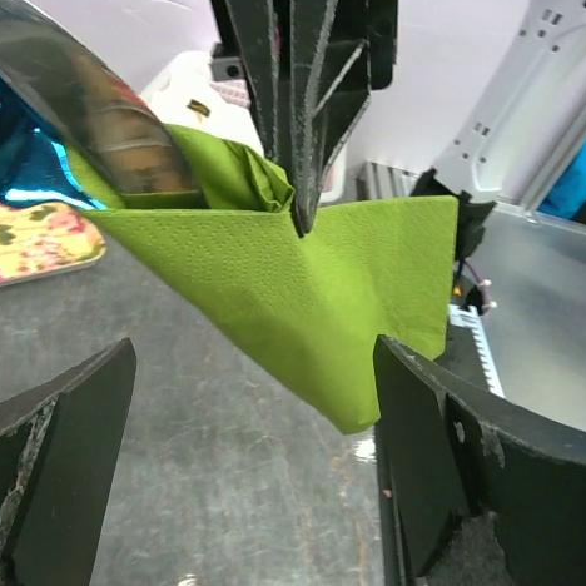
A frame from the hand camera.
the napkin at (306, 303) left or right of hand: Right.
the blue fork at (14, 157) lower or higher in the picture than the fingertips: Higher.
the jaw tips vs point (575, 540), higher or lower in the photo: Higher.
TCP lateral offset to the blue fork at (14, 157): 5 cm left.
